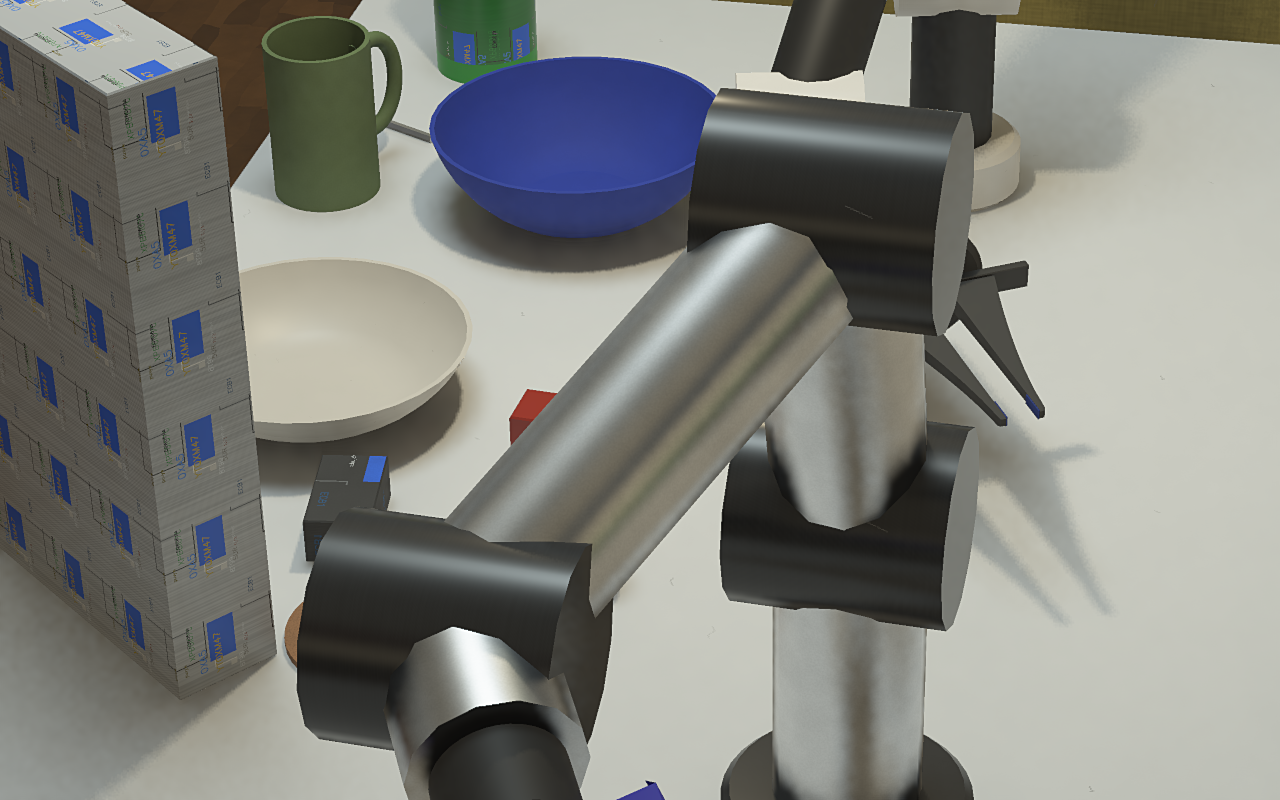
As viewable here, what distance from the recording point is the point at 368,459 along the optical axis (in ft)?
5.580

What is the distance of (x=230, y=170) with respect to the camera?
3.641 meters

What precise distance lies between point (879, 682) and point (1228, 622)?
299 millimetres

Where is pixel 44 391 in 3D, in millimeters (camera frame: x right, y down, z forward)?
(-290, -4, 1562)

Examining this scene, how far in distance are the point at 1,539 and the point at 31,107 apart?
30.6 centimetres

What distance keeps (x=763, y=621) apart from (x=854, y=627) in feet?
0.845

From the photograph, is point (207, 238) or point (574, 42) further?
point (574, 42)

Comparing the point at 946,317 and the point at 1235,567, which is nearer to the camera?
the point at 946,317

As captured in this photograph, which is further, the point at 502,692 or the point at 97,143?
the point at 97,143

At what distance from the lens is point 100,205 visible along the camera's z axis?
1438 mm

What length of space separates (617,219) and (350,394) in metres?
0.212

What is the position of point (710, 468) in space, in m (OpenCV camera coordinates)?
(0.026, 0.025, 1.195)

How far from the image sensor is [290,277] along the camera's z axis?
1.854 meters

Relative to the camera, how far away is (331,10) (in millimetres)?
3995

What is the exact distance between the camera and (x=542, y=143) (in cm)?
202.6

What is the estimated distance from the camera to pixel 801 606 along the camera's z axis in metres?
1.360

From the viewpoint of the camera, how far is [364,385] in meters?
1.806
